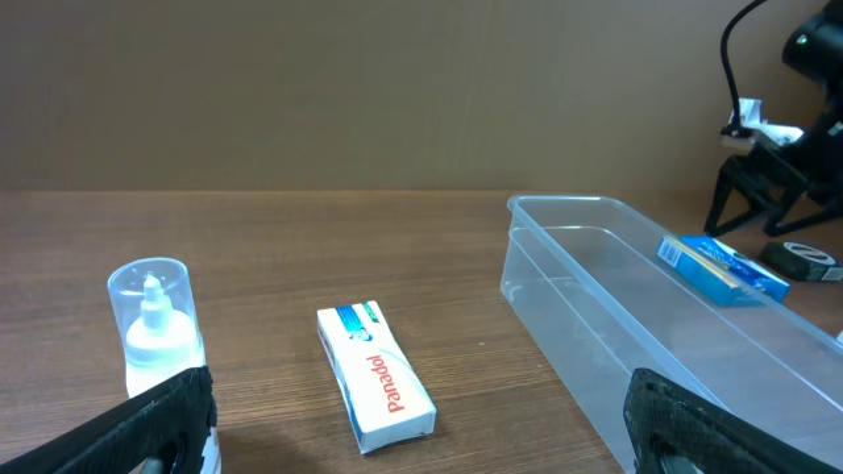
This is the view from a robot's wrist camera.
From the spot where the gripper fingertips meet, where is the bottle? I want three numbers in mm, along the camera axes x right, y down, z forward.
(-117, -9, 89)

